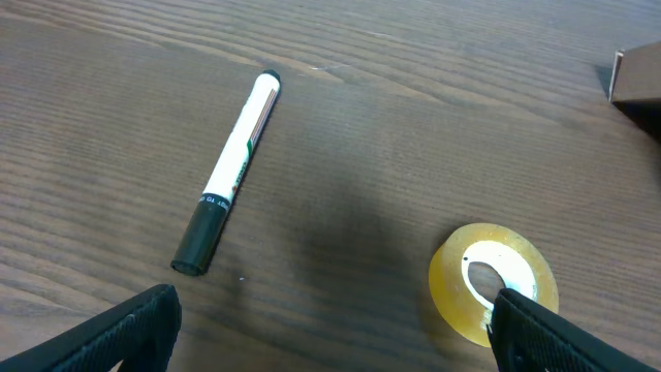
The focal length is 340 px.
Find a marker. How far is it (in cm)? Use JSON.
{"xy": [198, 243], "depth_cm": 16.0}
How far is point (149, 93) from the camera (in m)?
0.22
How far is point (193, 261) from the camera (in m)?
0.15
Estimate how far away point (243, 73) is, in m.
0.24
